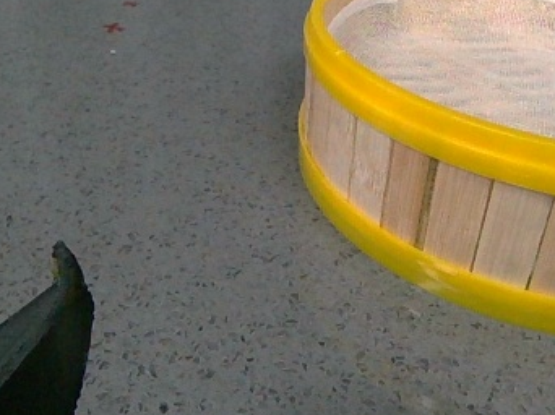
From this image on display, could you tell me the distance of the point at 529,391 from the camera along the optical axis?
19.4 centimetres

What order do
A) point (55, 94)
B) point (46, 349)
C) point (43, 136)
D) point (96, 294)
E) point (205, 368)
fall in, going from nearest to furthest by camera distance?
point (46, 349) < point (205, 368) < point (96, 294) < point (43, 136) < point (55, 94)

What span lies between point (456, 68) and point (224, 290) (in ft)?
0.54

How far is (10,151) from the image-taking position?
292mm

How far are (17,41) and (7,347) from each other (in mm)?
359

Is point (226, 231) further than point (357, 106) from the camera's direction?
Yes

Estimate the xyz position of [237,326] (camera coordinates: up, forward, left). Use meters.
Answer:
(-0.038, 0.212, 0.013)

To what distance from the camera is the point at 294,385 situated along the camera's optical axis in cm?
19.4

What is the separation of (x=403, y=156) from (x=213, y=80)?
0.576ft

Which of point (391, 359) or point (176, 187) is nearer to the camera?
point (391, 359)

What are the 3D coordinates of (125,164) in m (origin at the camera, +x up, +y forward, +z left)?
(0.019, 0.285, 0.066)

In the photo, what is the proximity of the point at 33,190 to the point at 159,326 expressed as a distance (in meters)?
0.10

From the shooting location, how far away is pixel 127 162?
11.29 inches

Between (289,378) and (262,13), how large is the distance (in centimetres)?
31.1

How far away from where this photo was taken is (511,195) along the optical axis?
0.621 ft

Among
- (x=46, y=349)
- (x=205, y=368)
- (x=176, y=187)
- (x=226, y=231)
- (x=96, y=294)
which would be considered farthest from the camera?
(x=176, y=187)

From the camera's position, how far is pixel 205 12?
0.44m

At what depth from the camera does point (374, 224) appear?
23.1 centimetres

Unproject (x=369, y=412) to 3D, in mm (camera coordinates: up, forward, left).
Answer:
(-58, 187, -26)

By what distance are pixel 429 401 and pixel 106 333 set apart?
0.331ft

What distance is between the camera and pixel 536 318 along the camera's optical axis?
0.21 m

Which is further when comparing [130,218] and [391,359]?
[130,218]

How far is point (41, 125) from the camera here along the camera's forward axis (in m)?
0.31
